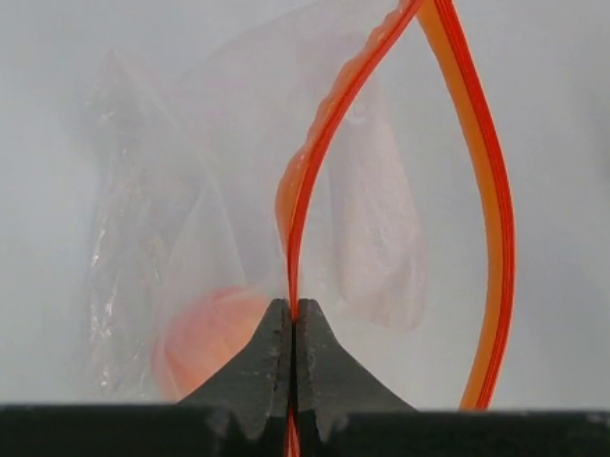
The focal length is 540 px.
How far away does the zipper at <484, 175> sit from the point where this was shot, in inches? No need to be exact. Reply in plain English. The distance from the camera to the zipper at <484, 175> comes out to 15 in.
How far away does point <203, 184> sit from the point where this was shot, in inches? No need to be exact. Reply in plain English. The distance from the camera to point <203, 184> comes out to 14 in.
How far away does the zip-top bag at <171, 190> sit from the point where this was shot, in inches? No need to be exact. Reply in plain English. The distance from the camera to the zip-top bag at <171, 190> comes out to 14 in.
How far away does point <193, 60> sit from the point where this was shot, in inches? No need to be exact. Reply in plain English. The distance from the camera to point <193, 60> comes out to 16 in.
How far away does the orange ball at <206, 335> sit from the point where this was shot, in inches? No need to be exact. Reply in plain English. The distance from the camera to the orange ball at <206, 335> comes out to 13 in.
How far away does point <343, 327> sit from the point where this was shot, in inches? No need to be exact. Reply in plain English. The distance from the camera to point <343, 327> comes out to 14 in.
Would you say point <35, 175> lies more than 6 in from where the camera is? yep
